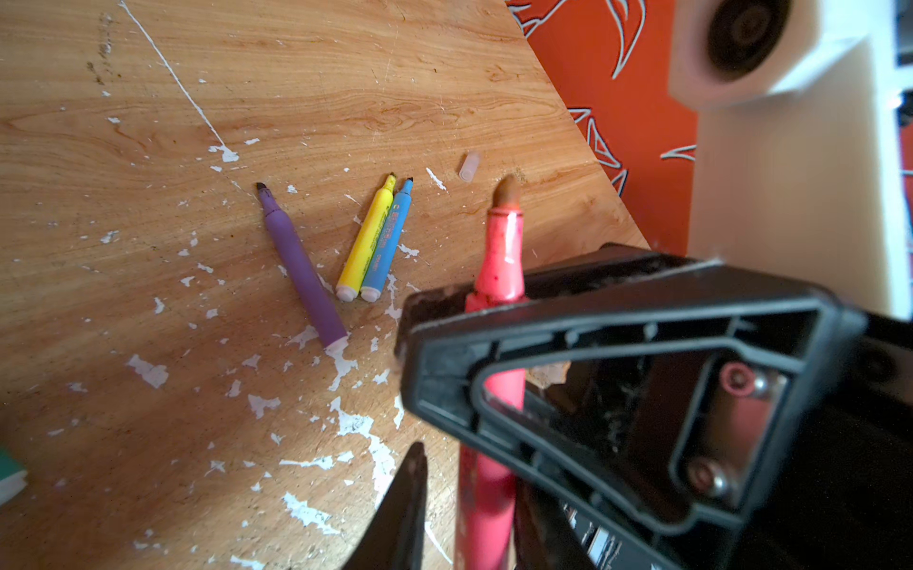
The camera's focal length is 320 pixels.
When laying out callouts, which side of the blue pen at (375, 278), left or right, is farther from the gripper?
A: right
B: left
B
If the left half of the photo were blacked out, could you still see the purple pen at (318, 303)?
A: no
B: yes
A
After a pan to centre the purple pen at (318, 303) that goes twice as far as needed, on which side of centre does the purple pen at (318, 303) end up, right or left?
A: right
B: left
A
